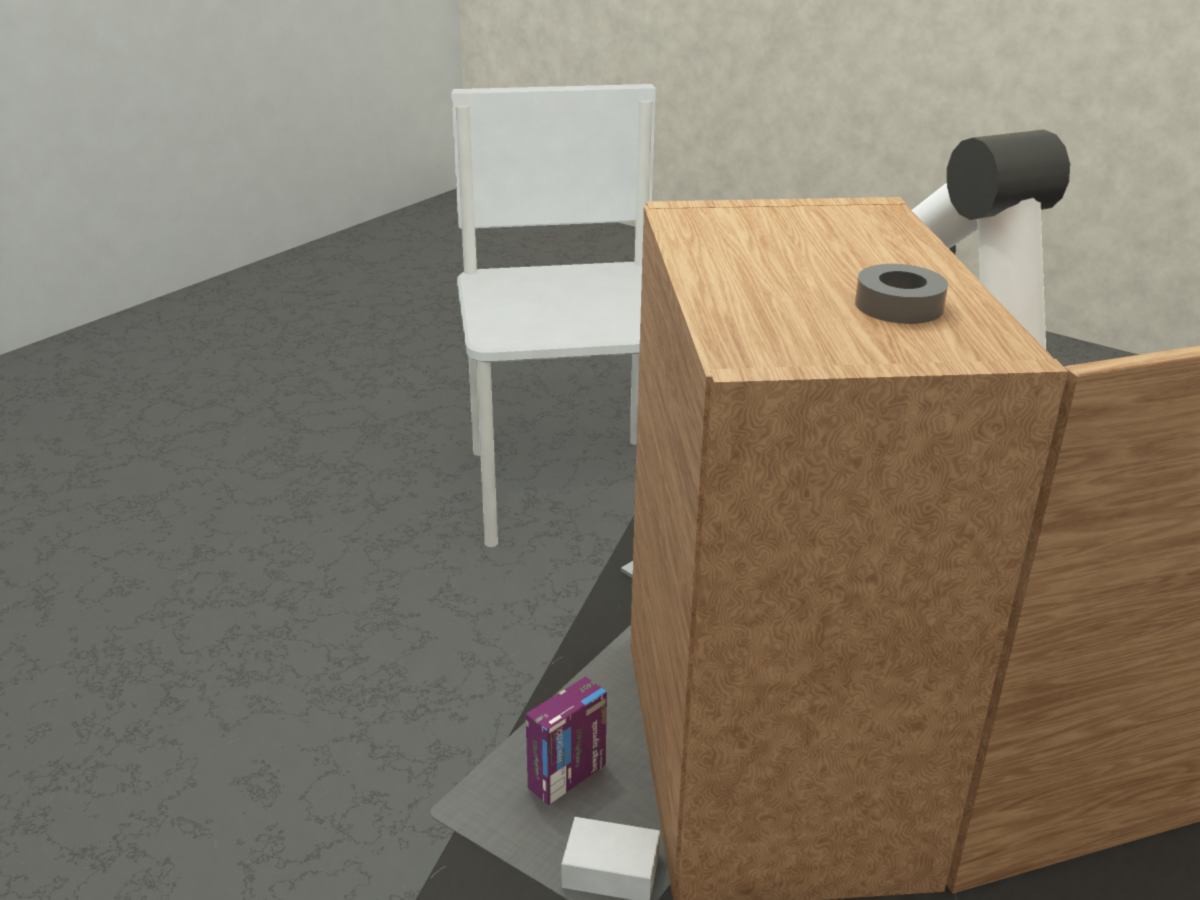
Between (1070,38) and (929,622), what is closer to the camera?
(929,622)

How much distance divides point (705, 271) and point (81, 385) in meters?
2.649

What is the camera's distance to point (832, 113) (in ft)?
11.664

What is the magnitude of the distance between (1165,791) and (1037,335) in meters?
0.414

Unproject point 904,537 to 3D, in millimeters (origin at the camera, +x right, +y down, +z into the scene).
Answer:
(200, 57, 767)

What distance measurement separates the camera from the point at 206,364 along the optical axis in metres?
3.187

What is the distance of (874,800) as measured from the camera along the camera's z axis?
2.925ft

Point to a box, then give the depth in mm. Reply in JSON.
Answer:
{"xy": [566, 739], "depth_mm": 1008}

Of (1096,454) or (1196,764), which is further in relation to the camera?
(1196,764)

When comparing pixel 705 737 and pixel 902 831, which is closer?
pixel 705 737

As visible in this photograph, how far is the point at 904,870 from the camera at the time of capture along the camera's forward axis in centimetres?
93.6

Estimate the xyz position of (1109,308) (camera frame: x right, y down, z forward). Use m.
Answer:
(1.439, -0.400, 3.300)

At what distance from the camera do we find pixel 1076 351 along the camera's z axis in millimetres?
3316

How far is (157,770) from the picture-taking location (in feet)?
6.253

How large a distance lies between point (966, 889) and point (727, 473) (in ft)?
1.537

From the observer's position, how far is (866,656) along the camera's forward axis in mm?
817

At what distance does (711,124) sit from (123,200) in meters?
1.830

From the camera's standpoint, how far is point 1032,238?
42.28 inches
